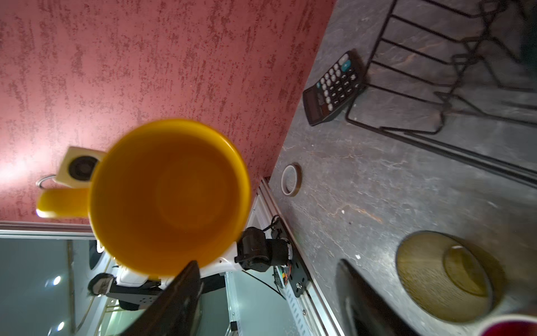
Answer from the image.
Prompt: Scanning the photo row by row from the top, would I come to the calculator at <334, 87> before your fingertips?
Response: Yes

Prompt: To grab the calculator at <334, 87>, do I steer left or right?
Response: Right

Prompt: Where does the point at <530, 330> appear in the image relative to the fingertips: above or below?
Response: Below

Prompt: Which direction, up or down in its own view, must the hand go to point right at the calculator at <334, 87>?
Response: Up

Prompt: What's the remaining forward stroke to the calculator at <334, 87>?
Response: 40.6 cm

